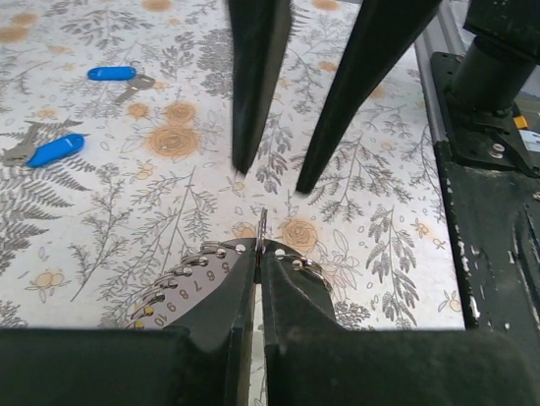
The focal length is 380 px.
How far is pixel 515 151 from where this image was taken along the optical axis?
0.346 metres

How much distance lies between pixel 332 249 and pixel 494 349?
0.243 metres

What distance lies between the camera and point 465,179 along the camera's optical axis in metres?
0.335

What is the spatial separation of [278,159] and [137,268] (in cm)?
14.8

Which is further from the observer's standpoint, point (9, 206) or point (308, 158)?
point (9, 206)

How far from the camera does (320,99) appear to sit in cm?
39.7

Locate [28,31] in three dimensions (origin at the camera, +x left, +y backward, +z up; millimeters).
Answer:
(275, -433, 195)

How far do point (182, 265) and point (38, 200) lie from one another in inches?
7.40

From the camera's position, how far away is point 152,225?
0.892 feet

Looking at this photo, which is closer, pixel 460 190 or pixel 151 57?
pixel 460 190

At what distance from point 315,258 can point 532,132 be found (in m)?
0.291

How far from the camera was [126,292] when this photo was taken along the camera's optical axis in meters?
0.237

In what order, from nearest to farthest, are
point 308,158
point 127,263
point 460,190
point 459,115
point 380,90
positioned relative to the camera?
point 308,158, point 127,263, point 460,190, point 459,115, point 380,90

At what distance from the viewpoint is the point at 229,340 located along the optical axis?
67 mm

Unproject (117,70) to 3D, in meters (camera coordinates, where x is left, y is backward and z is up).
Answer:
(0.157, -0.390, 0.136)

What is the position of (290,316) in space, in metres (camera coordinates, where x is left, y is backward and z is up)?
(-0.004, -0.085, -0.025)

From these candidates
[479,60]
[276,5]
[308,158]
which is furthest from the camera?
[479,60]

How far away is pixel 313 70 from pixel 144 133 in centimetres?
20.6

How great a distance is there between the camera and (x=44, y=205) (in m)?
0.274

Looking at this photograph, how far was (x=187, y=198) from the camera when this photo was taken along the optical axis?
0.292 m

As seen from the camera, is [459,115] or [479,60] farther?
[459,115]

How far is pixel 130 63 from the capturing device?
1.342ft

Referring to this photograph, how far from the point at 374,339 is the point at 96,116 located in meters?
0.365
